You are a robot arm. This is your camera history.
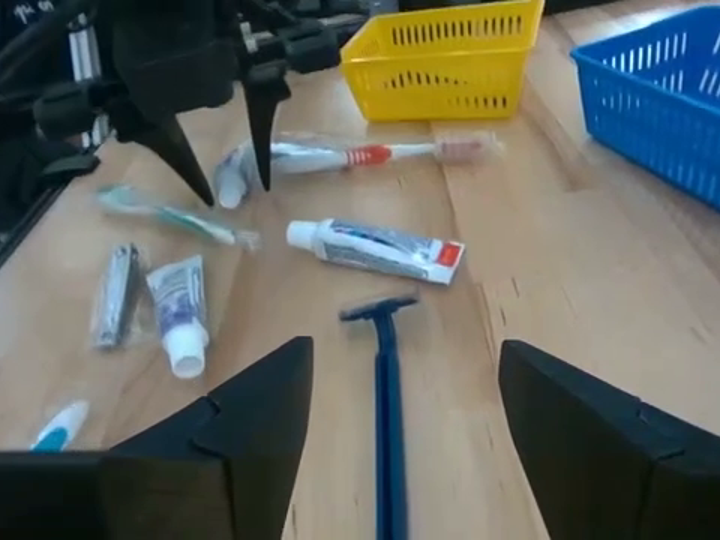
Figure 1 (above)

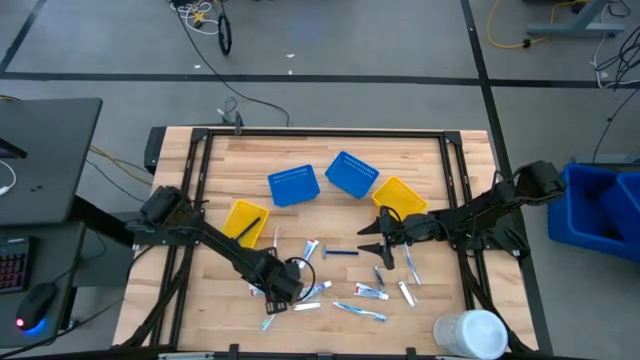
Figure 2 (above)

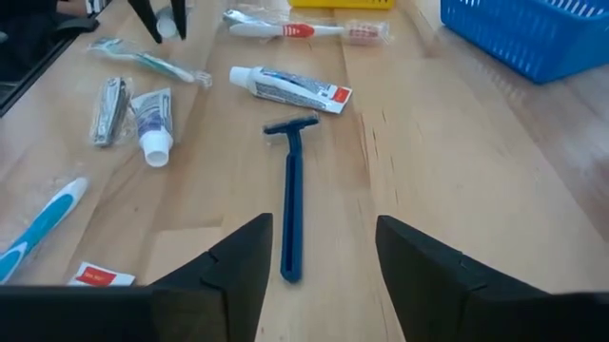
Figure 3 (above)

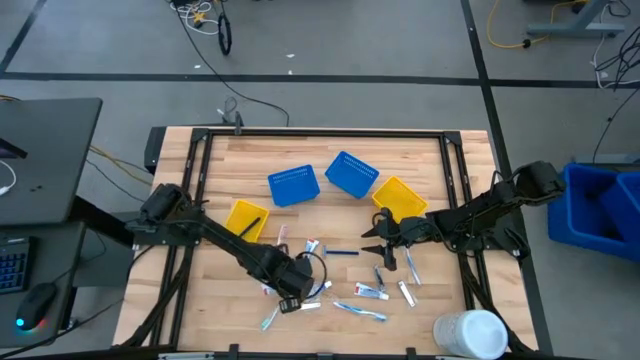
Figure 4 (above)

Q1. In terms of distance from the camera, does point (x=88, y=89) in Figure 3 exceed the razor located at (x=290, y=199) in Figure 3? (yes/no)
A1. yes

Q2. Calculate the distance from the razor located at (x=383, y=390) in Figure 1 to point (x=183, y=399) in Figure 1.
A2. Just about 9.9 centimeters.

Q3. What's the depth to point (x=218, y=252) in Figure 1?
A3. 32.1 centimeters, roughly.

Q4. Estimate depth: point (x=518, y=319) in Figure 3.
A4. Point (x=518, y=319) in Figure 3 sits about 4.6 centimeters away.

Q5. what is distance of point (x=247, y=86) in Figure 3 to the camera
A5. Maybe 26.3 centimeters.

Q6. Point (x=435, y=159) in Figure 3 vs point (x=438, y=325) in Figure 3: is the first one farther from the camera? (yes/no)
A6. yes

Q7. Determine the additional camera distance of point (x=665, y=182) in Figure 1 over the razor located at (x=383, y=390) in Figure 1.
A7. The gap is 7.3 centimeters.

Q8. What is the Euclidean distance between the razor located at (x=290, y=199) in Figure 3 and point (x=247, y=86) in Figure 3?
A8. 12.4 centimeters or so.

